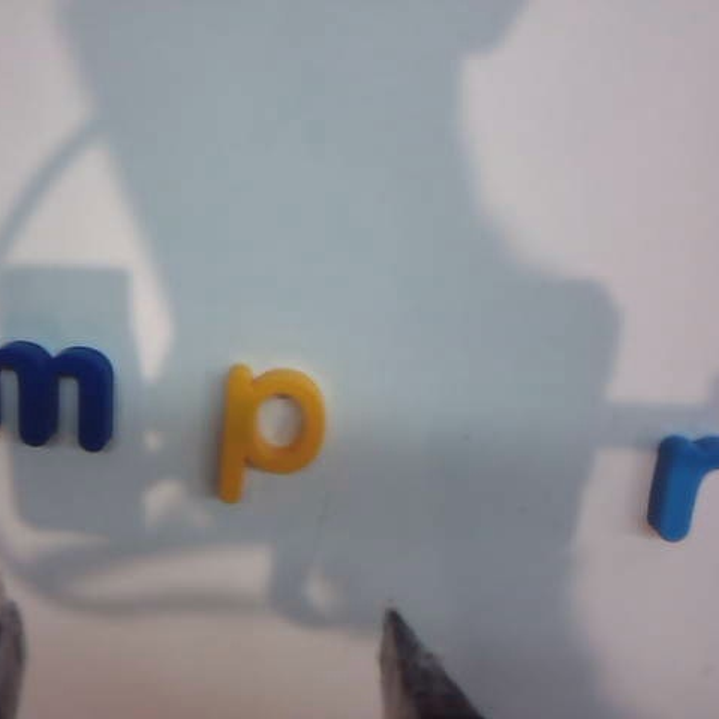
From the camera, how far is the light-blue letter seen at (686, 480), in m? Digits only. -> 0.15
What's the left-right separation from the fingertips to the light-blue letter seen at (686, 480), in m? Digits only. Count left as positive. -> -0.10
